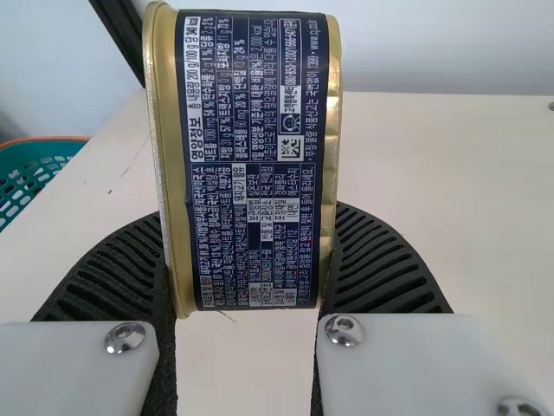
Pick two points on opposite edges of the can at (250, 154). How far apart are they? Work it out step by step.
Real span ~ 4.5 cm
Edges: (155, 160), (338, 150)
Apparent span = sqrt((338 - 155)**2 + (160 - 150)**2) = 183 px
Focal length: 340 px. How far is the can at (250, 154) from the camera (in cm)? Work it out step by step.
Depth = focal length * real span / apparent span = 340 * 4.5 / 183 = 8.4 cm
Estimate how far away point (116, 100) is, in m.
0.688
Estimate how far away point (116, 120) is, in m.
0.572
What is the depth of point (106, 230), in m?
0.408
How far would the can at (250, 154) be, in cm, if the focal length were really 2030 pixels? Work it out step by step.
Depth = focal length * real span / apparent span = 2030 * 4.5 / 183 = 49.9 cm
